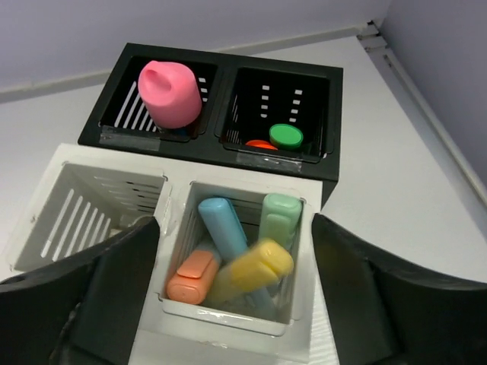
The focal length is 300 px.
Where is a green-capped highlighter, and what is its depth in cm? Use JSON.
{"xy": [281, 209], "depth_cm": 19.0}
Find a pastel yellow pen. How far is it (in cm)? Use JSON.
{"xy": [259, 268], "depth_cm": 17.7}
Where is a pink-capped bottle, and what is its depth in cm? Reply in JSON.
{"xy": [168, 87], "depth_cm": 21.4}
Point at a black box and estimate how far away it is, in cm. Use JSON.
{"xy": [251, 94], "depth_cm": 27.1}
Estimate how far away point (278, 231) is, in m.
0.20
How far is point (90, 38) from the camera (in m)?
0.41
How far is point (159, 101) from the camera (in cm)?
21.3
